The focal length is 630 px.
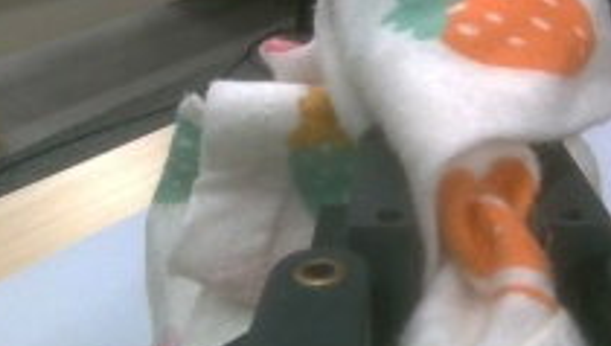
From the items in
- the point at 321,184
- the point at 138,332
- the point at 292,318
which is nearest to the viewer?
the point at 292,318

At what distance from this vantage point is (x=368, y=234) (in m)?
0.08

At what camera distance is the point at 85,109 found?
1717 millimetres

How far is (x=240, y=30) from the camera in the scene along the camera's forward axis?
204.1 centimetres

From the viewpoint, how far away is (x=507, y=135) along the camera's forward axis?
83 mm

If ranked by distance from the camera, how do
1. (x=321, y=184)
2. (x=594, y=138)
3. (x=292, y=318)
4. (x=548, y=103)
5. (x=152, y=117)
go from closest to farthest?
(x=292, y=318)
(x=548, y=103)
(x=321, y=184)
(x=594, y=138)
(x=152, y=117)

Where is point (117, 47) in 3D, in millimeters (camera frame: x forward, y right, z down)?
(1951, -551, -375)

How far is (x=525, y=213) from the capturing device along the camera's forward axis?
0.08 m

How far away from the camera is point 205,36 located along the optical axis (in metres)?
2.02

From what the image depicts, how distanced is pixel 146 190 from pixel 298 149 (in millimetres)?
386

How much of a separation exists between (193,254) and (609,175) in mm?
419

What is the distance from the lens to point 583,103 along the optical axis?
9.1 centimetres

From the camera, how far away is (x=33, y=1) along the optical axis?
4.708ft

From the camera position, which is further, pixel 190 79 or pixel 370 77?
pixel 190 79

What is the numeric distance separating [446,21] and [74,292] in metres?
0.35

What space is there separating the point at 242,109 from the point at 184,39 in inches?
76.60

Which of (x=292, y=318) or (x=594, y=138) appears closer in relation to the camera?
(x=292, y=318)

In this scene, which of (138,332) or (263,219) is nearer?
(263,219)

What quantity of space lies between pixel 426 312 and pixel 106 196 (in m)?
0.44

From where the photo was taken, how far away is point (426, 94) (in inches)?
3.45

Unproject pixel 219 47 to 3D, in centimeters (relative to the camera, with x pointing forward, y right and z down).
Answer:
(195.8, -25.6, -38.2)

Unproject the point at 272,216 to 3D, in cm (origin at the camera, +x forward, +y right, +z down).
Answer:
(13.0, -0.6, 0.9)

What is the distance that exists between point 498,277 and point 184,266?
0.07 metres
